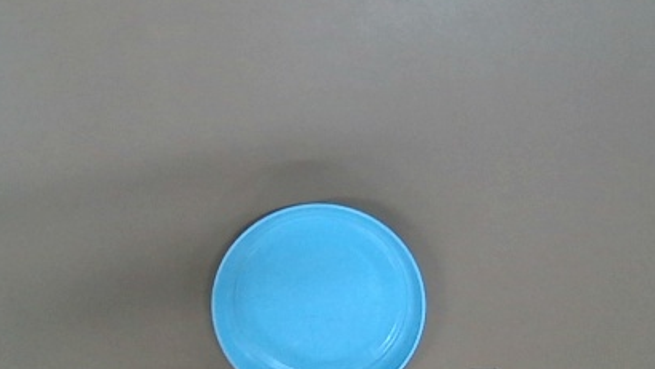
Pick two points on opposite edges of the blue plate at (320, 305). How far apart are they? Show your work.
Actual size ≈ 19.7 cm
Edges: (211, 305), (425, 305)
Size in pixels = 425 − 211 = 214 px
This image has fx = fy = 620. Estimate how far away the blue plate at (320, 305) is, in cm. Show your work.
Depth = focal length × actual size / size in pixels = 620 × 19.7 / 214 = 57.1 cm
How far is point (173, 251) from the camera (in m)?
0.586
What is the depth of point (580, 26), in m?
0.554
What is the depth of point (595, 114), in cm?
56.6
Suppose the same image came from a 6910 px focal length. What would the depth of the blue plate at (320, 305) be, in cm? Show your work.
Depth = focal length × actual size / size in pixels = 6910 × 19.7 / 214 = 636.1 cm
